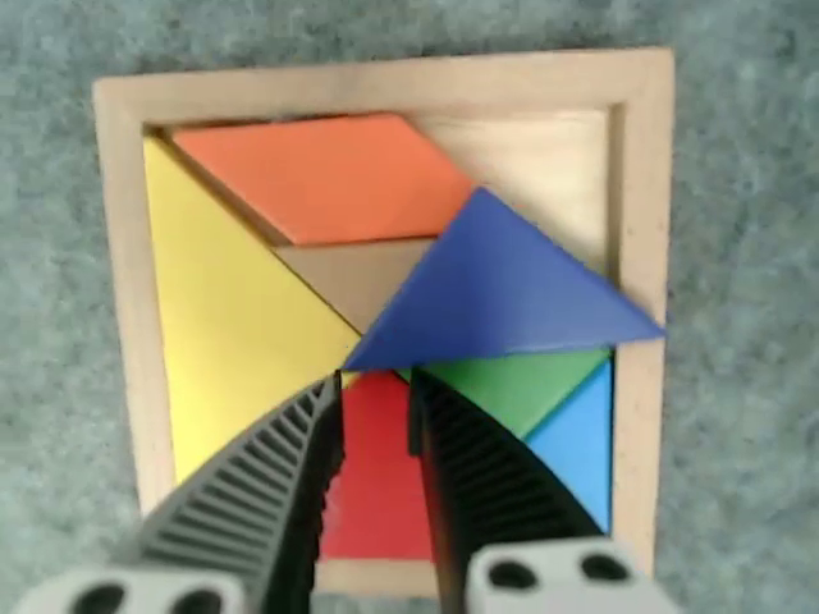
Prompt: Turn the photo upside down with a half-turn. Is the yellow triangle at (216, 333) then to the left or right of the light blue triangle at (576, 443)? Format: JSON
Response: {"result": "right"}

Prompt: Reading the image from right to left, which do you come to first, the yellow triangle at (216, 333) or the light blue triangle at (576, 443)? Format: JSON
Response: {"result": "the light blue triangle"}

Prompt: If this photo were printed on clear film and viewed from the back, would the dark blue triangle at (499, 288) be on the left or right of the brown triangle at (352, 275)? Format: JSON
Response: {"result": "left"}

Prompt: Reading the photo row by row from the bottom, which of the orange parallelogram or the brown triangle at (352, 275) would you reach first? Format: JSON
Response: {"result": "the brown triangle"}

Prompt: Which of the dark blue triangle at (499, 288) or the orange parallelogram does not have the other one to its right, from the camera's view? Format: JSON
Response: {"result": "the dark blue triangle"}

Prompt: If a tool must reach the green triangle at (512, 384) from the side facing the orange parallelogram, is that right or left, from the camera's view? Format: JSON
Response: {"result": "left"}

